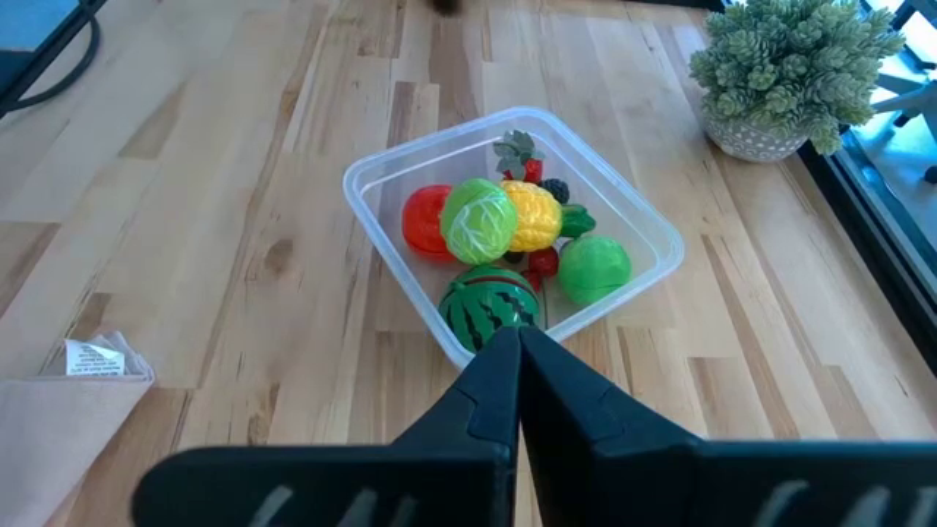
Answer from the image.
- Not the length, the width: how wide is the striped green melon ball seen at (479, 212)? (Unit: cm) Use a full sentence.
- To fit around the striped green melon ball seen at (479, 212), the fingers should spread 4.7 centimetres.
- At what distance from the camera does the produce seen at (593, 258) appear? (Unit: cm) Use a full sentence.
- The z-distance from the camera to the produce seen at (593, 258) is 32.6 centimetres.
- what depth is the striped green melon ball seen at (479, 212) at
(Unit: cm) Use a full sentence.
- The striped green melon ball seen at (479, 212) lies at roughly 28.4 centimetres from the camera.
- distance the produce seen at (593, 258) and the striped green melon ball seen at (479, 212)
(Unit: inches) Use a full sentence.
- As the crow flies, the produce seen at (593, 258) to the striped green melon ball seen at (479, 212) is 3.7 inches.
